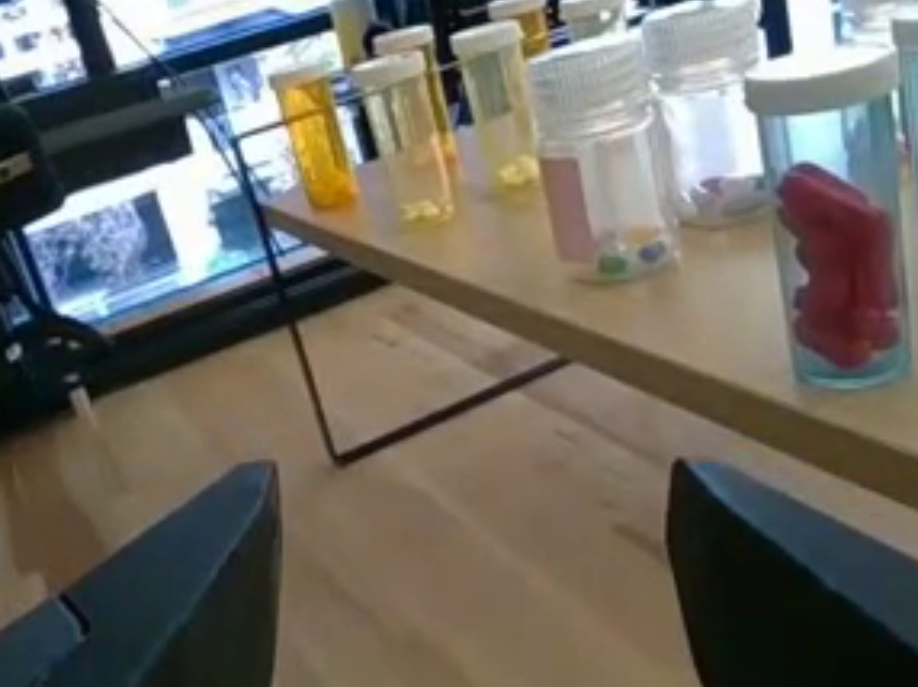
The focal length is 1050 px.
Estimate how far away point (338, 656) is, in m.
0.399
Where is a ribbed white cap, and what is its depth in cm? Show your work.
Location: (588, 81)
Endpoints: (538, 97), (644, 71)
Size in the image = √((644 − 538)² + (97 − 71)²) = 109 px
Real size ≈ 2.8 cm
Distance = focal length × real size / size in the image = 1050 × 2.8 / 109 = 27.0 cm
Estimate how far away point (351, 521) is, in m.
0.491
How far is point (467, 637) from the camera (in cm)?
39.1
